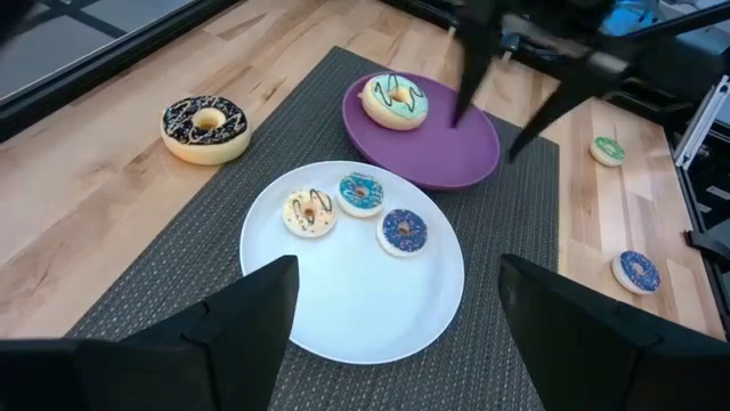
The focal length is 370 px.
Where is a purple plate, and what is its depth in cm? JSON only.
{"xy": [457, 160], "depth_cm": 44.8}
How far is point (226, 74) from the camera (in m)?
0.446
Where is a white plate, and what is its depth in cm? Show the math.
Pixel: (341, 298)
Opposite edges: (289, 171), (420, 350)
Size in pixels = sqrt((420 - 289)^2 + (350 - 171)^2) = 222 px
Physical size: about 19.4 cm
Depth = focal length * physical size / size in pixels = 370 * 19.4 / 222 = 32.3 cm
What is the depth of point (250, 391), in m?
0.075
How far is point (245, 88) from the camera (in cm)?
44.1
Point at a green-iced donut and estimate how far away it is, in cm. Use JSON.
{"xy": [395, 99], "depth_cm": 44.5}
